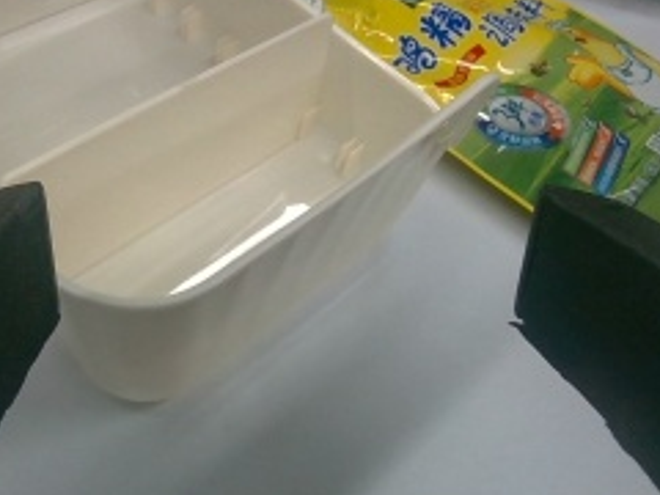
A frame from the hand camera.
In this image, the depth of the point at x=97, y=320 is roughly 4.3 in.
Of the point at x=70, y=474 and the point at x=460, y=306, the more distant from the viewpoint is the point at x=460, y=306.
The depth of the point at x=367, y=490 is 7.2 in.
